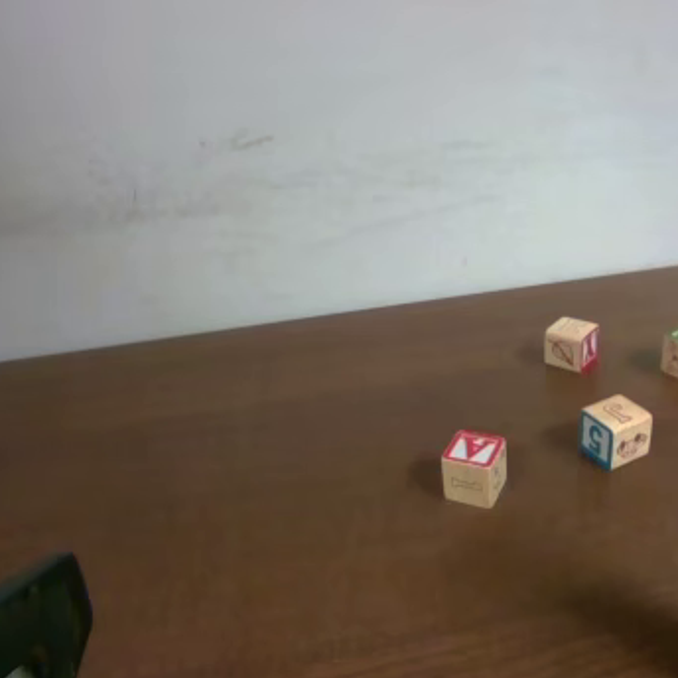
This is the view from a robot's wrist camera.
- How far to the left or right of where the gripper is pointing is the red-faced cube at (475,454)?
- right: 41 millimeters
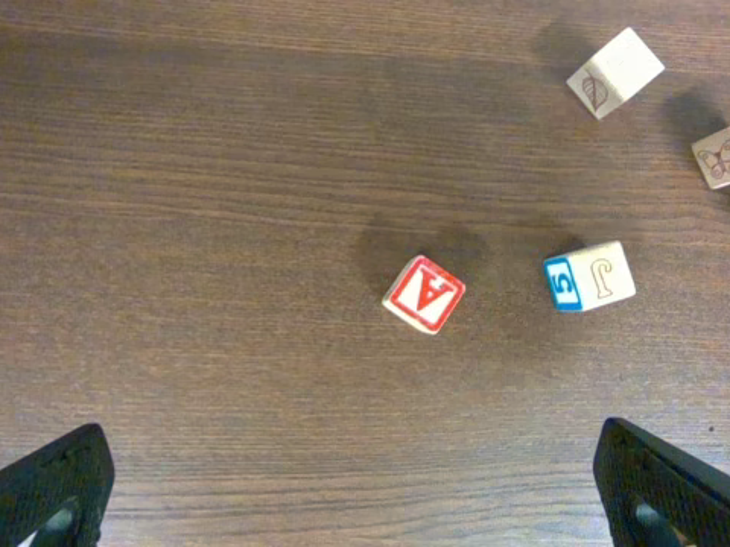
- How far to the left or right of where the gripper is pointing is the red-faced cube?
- right: 33 millimeters
